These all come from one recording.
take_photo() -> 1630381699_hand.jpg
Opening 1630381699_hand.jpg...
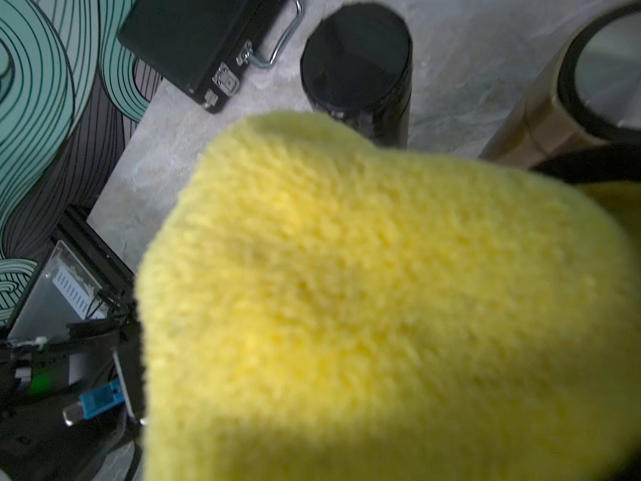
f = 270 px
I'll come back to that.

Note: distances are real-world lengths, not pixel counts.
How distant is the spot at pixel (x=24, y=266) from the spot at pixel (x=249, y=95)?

Estimated: 55.2 centimeters.

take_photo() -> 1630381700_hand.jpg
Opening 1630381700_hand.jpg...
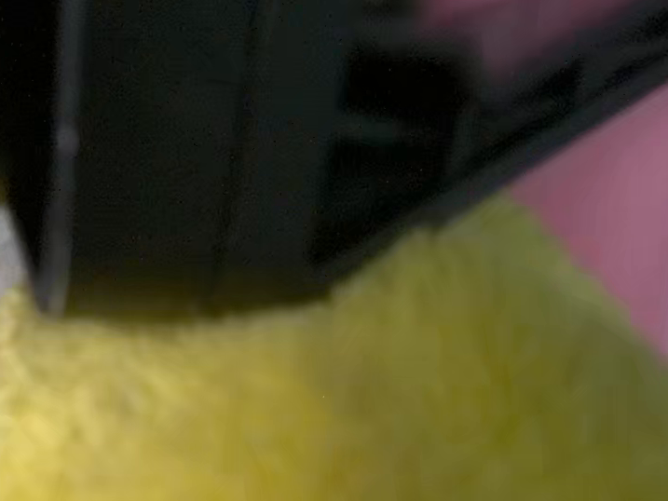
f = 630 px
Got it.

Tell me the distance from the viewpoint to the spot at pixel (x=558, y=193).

That's 8.2 centimeters.

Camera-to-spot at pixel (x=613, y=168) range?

Looks like 8.5 centimeters.

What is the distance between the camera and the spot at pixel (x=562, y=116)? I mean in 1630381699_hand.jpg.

Close to 13.1 centimeters.

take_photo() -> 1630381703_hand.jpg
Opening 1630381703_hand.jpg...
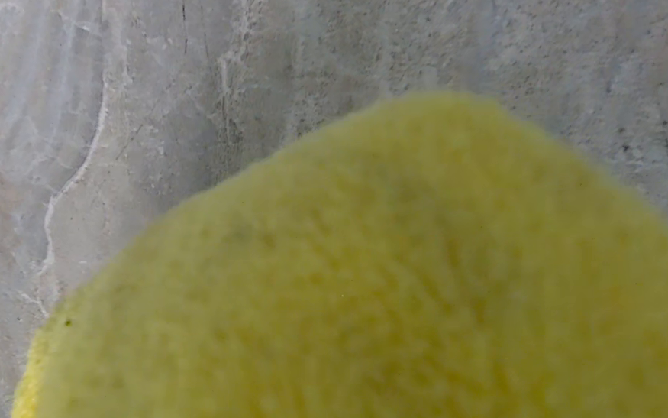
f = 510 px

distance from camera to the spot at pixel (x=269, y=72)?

17.5 centimeters or so.

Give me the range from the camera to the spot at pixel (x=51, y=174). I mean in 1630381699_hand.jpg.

It's roughly 47.0 centimeters from the lens.

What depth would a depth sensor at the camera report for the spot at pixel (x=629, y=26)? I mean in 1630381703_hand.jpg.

Close to 16.9 centimeters.

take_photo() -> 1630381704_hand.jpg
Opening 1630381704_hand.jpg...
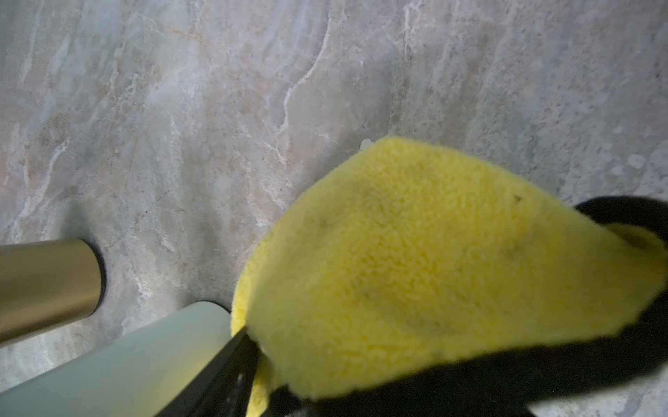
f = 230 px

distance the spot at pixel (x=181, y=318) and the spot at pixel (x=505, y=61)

Straight line: 22.0 centimeters.

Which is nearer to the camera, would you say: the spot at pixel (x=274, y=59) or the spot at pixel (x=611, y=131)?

The spot at pixel (x=611, y=131) is closer to the camera.

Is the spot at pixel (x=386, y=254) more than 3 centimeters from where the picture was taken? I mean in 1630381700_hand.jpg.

Yes.

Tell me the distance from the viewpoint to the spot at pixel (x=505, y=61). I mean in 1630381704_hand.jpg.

The camera is 11.7 centimeters from the spot at pixel (x=505, y=61).

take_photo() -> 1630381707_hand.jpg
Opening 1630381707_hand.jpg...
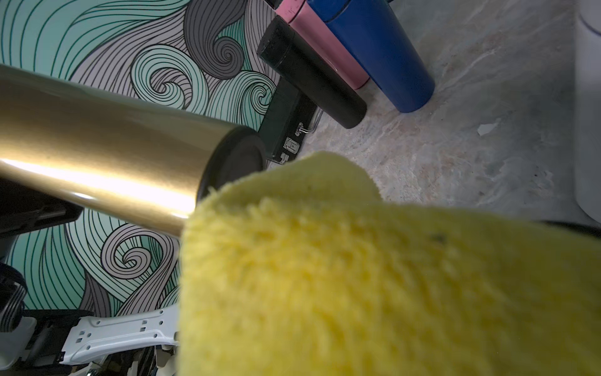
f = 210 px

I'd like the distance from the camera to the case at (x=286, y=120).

56.6 centimeters.

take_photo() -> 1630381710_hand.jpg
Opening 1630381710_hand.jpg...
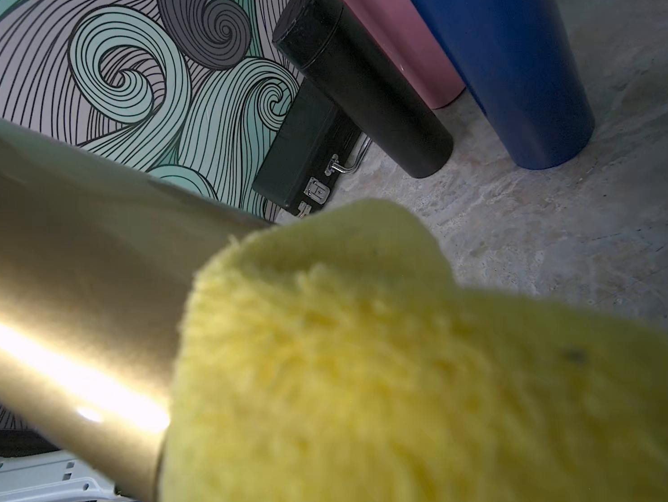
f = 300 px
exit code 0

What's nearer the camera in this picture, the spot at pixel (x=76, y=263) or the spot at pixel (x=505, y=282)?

the spot at pixel (x=76, y=263)

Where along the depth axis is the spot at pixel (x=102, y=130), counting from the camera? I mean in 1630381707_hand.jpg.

That's 10.2 centimeters.

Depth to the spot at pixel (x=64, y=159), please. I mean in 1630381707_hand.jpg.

The depth is 10.3 centimeters.

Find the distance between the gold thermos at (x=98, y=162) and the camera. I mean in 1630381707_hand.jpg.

10.0 centimeters, roughly.

